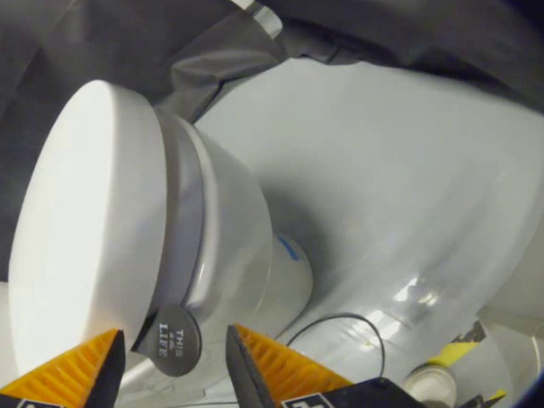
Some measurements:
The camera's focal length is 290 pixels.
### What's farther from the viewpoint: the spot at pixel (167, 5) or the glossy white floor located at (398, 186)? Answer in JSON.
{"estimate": "spot at pixel (167, 5)"}

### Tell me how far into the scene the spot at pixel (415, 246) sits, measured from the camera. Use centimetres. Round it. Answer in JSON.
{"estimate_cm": 45}

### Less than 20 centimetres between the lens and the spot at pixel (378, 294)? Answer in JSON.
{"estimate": false}

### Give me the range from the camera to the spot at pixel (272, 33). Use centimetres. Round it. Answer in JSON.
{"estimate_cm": 82}

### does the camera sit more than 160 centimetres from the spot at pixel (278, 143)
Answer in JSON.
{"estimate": false}

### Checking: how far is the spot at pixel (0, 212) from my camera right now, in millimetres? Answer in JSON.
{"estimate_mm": 658}

